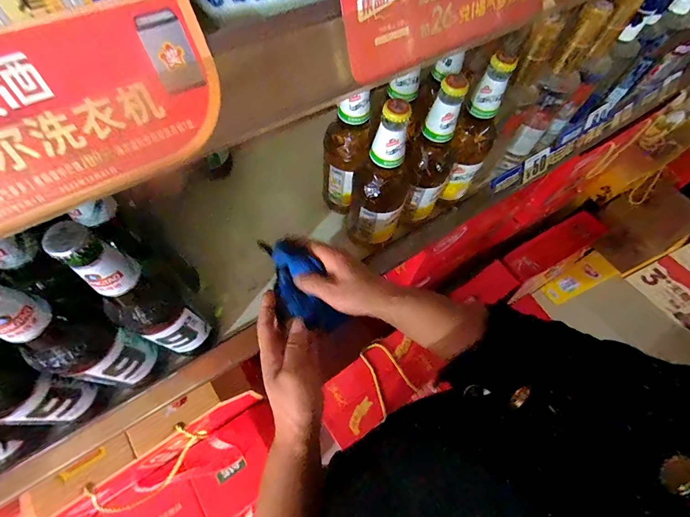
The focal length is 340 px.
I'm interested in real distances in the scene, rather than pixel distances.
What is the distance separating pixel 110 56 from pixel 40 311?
0.23m

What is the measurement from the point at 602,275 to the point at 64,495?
151.3 centimetres

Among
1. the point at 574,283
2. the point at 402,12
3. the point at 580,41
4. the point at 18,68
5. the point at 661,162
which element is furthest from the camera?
the point at 574,283

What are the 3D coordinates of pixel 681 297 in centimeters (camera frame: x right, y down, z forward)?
(131.4, 15.4, 134.5)

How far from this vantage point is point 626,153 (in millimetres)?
960

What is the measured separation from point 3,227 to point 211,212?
0.38m

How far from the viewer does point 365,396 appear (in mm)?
700

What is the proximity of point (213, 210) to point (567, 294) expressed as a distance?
136.1cm

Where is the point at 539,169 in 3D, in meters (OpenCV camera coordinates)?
(0.353, -0.163, 0.625)

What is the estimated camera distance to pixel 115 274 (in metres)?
0.27

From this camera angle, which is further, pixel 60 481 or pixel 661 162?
pixel 661 162

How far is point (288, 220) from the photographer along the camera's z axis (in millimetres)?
565

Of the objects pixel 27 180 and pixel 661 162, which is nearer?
pixel 27 180

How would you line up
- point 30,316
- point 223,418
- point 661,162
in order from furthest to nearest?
point 661,162
point 223,418
point 30,316

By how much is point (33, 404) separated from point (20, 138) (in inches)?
12.34

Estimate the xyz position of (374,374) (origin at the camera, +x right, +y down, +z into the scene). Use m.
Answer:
(0.062, 0.243, 0.718)

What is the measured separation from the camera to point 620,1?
40.6 cm

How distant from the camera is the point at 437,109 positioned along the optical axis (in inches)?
14.82

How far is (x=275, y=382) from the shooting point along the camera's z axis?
34.0cm

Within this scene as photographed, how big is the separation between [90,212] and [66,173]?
0.19 meters

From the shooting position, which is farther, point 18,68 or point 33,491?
point 33,491

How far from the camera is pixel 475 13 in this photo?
20.6 centimetres

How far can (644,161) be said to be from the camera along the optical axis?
0.98 m
